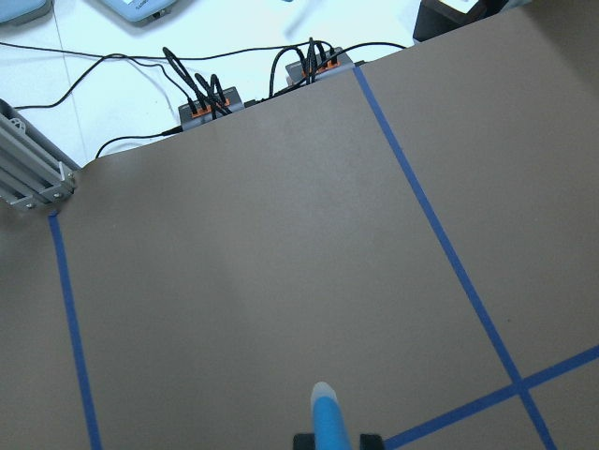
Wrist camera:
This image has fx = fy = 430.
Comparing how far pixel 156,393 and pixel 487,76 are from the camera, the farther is pixel 487,76.
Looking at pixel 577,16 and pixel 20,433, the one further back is pixel 577,16.
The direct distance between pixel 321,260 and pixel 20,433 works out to 34.4 centimetres.
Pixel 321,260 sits 46.3 centimetres from the camera.
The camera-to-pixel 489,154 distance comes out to 49.2 centimetres.
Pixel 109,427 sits 41.9 centimetres from the camera.
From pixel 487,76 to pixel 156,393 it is 51.8 centimetres.
